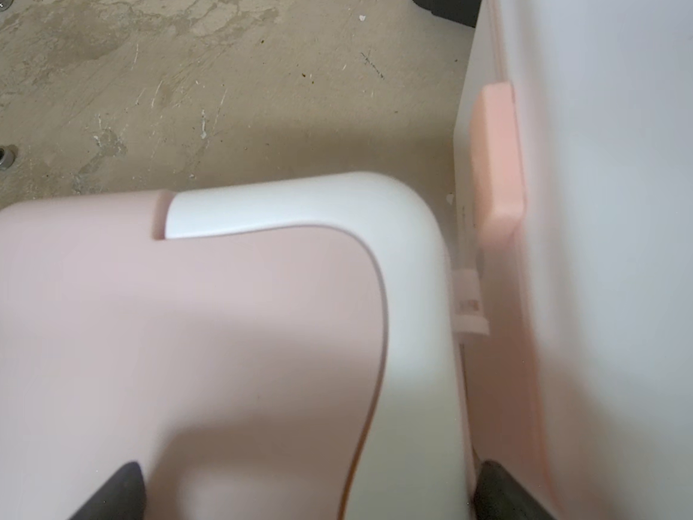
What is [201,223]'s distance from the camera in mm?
114

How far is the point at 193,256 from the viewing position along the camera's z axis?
11.1cm

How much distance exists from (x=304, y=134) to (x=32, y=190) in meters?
0.231

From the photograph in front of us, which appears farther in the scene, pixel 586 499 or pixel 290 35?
pixel 290 35

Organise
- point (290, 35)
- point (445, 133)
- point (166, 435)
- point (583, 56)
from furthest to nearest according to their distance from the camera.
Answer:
point (290, 35) > point (445, 133) > point (583, 56) > point (166, 435)

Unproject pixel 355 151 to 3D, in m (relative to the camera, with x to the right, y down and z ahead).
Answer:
(0.005, -0.073, 0.295)

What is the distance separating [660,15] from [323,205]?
0.104m

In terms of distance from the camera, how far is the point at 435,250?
4.26 inches

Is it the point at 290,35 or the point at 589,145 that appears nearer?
the point at 589,145

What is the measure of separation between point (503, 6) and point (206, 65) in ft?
0.863

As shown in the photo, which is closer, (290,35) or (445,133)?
(445,133)

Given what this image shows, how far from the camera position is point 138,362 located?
0.104 m

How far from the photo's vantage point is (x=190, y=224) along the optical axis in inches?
4.49

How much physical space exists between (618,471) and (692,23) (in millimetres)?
110

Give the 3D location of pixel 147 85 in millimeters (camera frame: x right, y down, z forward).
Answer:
(-173, -141, 331)

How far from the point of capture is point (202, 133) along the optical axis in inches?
12.27

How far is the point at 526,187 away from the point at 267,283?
0.083 m

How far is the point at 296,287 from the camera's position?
0.106 meters

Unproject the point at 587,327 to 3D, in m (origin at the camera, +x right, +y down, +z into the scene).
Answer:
(0.058, 0.015, 0.106)

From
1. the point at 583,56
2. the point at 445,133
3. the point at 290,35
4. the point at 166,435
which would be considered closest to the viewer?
the point at 166,435

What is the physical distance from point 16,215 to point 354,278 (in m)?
0.114

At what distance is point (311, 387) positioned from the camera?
0.098 m

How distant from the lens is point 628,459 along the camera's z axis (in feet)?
0.313
